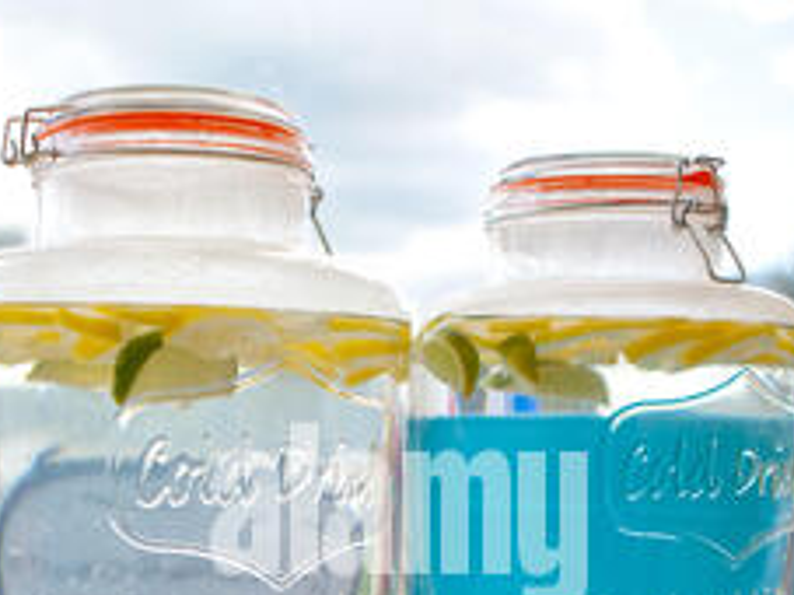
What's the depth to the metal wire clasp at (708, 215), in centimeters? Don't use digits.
Ninety-three centimetres.
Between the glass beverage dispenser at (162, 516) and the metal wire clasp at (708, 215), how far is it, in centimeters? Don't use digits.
Thirty-two centimetres.
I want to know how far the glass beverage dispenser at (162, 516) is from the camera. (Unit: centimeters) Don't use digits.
Eighty-two centimetres.
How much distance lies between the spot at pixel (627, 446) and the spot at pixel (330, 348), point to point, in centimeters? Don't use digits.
Sixteen centimetres.
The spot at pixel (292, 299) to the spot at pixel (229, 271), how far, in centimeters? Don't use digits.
Three centimetres.
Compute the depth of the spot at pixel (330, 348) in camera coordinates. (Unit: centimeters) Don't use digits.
Eighty-four centimetres.
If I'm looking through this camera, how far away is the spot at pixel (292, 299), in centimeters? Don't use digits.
Eighty-three centimetres.
